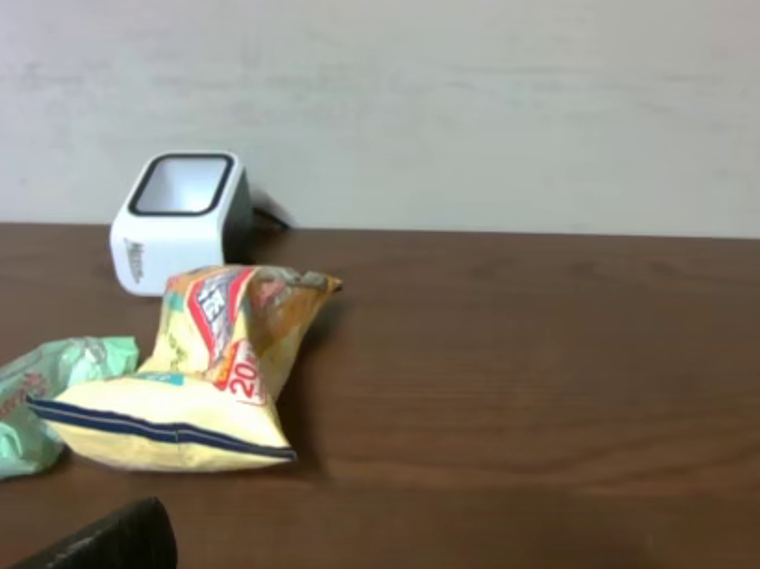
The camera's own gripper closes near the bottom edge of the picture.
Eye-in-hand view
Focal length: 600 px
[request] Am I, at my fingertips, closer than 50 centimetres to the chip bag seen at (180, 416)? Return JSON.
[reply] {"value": true}
